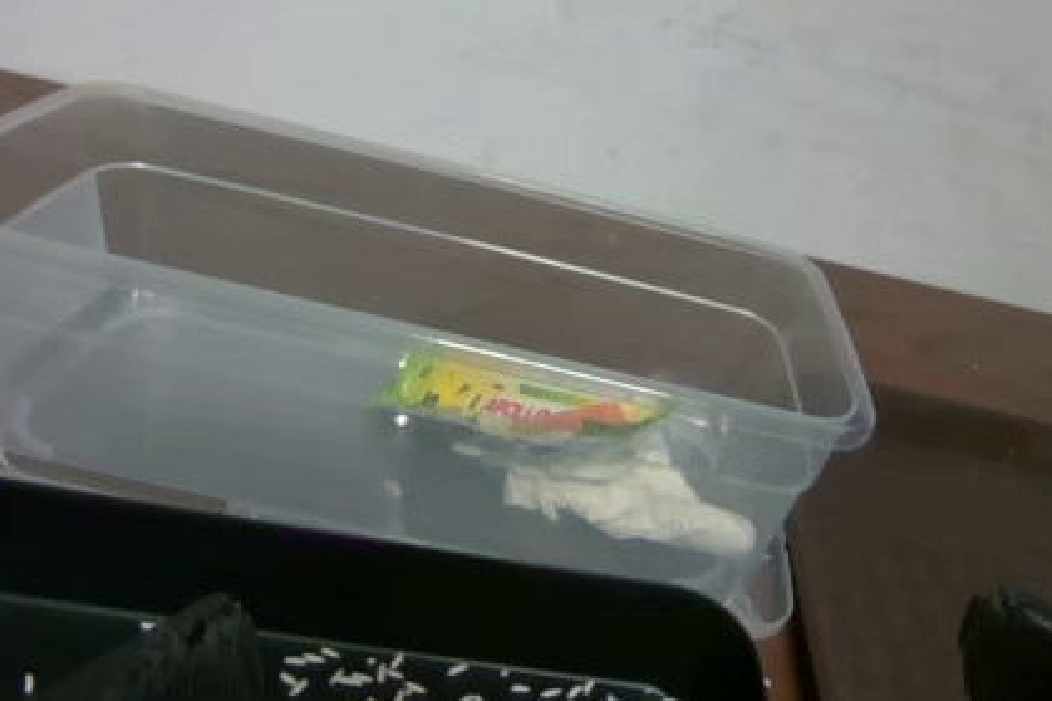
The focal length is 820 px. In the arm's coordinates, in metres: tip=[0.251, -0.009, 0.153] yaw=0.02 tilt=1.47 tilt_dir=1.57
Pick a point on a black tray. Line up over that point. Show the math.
Black tray: pixel (1, 571)
Going straight down, the gripper lands: below the image
Gap right in the image ≈ -0.149 m
Gap up in the image ≈ 0.106 m
Image right, in the arm's axes = (cos(yaw), sin(yaw)) = (cos(0.02), sin(0.02)) = (1.000, 0.020)
Image up, in the arm's axes = (-sin(yaw), cos(yaw)) = (-0.020, 1.000)
Move = gap right · image right + gap up · image up = -0.149 · (1.000, 0.020) + 0.106 · (-0.020, 1.000) = (-0.151, 0.103) m
Goal = tip + move = (0.251, -0.009) + (-0.151, 0.103) = (0.100, 0.094) m
Length of the move = √((-0.151)² + 0.103²) = 0.183 m
Lined up before the move (within 0.02 m)? 0.183 ≥ 0.02, so no
